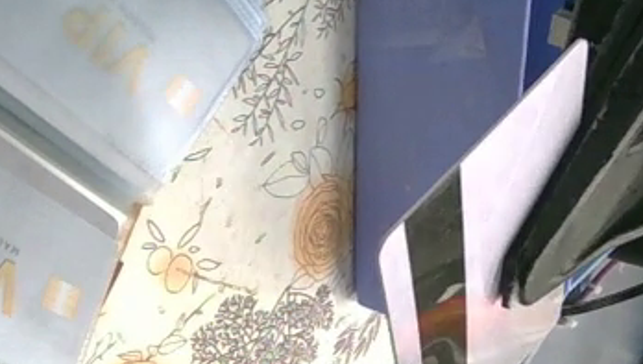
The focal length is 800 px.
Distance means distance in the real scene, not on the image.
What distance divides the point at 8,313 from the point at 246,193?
4.00 inches

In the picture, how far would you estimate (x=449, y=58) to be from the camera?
286mm

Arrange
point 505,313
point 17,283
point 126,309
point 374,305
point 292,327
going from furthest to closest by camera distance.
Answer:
point 374,305
point 292,327
point 126,309
point 17,283
point 505,313

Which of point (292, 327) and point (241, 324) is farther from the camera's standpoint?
point (292, 327)

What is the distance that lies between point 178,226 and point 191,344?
4.3cm

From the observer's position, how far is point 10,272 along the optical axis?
195 millimetres

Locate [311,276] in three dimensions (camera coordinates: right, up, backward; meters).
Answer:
(-0.004, -0.038, -0.320)

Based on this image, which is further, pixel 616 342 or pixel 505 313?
pixel 616 342

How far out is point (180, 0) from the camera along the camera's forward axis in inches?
8.42

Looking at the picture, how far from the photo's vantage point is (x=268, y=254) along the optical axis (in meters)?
0.295

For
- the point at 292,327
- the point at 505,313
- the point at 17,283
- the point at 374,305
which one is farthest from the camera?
the point at 374,305

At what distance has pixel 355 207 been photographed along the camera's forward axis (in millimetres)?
334

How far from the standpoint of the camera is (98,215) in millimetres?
216

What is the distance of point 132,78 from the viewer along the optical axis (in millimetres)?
211

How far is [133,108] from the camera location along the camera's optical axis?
214mm

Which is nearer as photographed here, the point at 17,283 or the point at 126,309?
the point at 17,283

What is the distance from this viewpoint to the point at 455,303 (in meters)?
0.138

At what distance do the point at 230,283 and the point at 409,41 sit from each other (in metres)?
0.108

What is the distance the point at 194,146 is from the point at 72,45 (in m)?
0.065

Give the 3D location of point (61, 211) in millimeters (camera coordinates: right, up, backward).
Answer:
(-63, -8, -206)

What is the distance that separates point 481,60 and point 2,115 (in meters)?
0.154

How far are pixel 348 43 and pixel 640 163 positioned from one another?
0.170m

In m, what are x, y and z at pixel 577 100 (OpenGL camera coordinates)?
(0.045, 0.014, -0.139)
